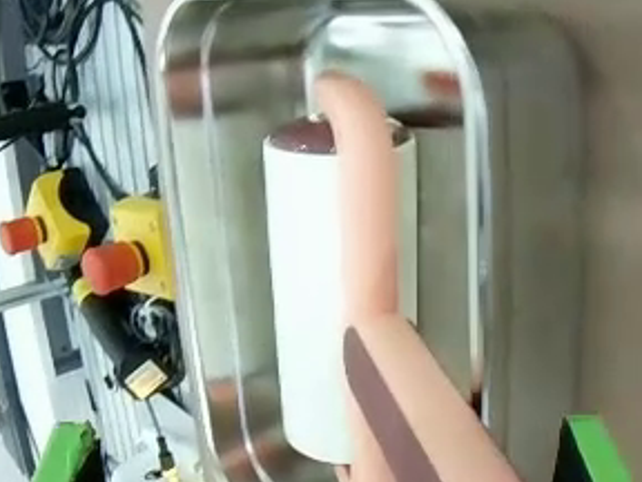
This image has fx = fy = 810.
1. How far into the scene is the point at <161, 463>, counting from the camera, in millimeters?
737 mm.
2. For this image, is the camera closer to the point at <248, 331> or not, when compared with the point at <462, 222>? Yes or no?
No.
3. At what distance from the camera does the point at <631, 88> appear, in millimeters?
186 mm.
